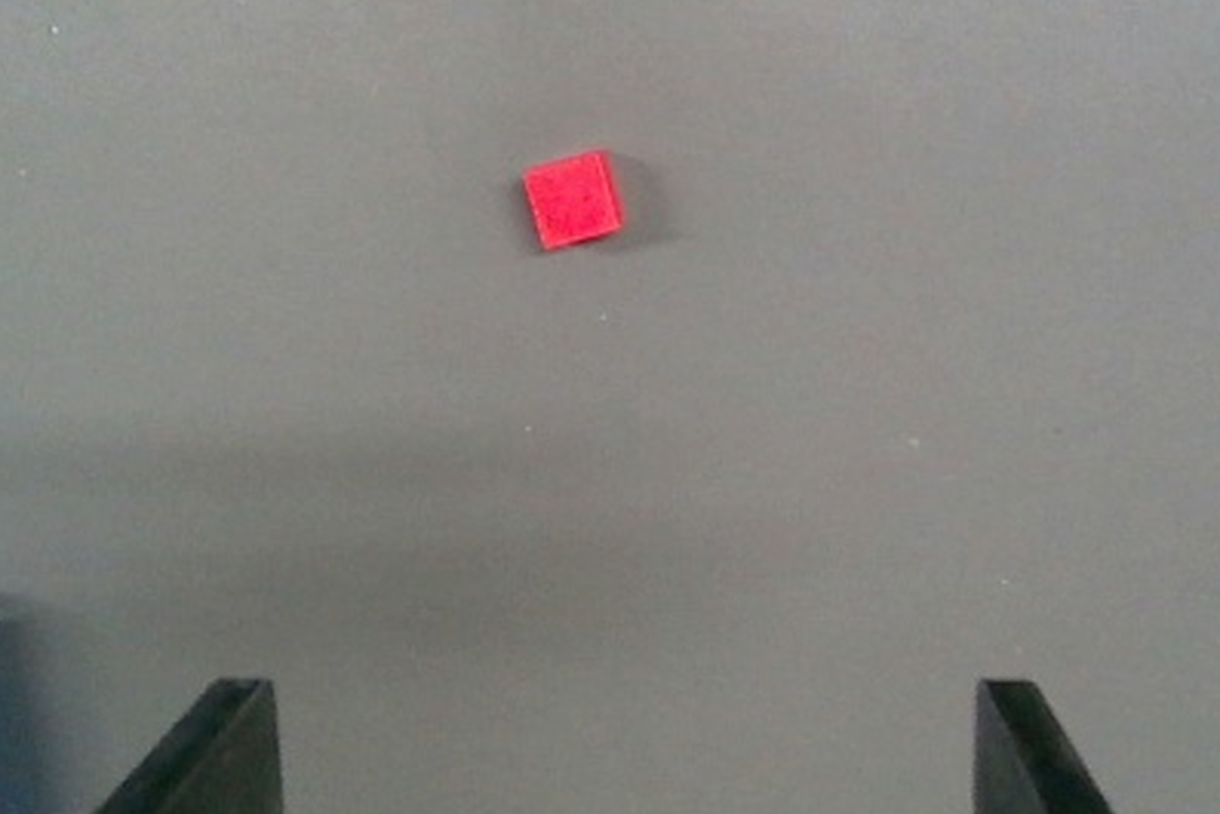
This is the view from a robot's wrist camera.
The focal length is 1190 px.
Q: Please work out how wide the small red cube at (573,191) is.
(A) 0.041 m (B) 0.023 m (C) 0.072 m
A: A
